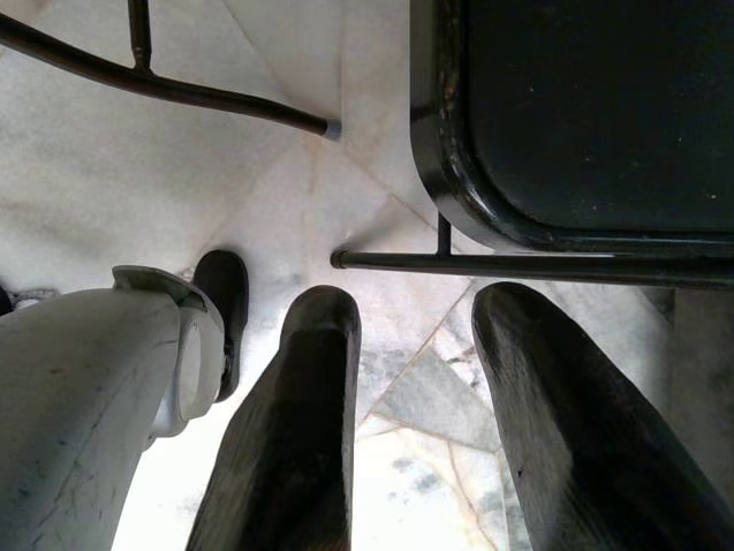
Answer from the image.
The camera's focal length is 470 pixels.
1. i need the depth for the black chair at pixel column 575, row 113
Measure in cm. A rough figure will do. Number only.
21
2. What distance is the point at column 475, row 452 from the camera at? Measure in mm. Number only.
681
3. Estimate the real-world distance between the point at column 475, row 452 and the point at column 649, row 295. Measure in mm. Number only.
349
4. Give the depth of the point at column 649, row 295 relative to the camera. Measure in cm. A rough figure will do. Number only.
70
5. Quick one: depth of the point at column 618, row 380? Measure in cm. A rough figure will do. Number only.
7
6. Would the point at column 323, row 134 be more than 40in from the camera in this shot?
no
